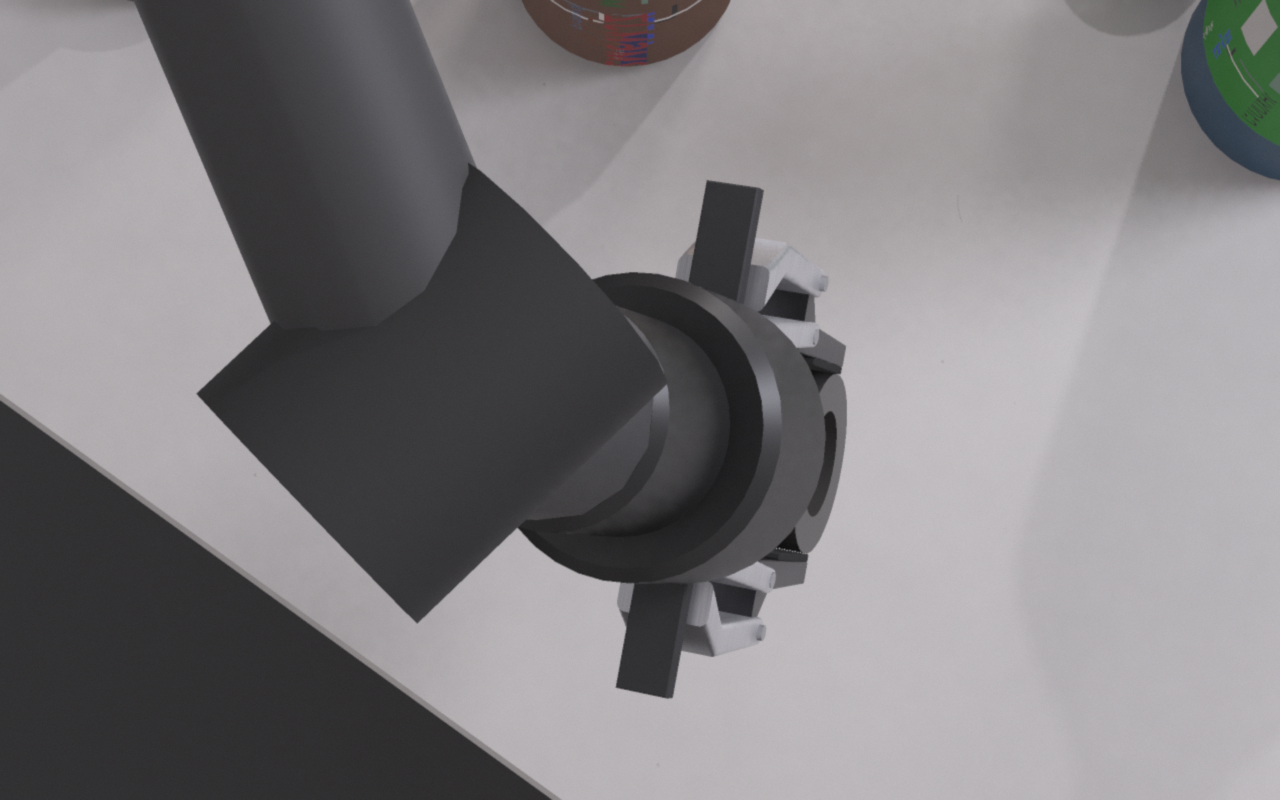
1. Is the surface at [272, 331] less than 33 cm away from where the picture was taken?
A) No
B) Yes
A)
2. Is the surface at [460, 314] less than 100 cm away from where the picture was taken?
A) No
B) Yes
B)
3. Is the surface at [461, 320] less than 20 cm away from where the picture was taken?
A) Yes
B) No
B)
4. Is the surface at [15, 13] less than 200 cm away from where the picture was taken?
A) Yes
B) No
A)
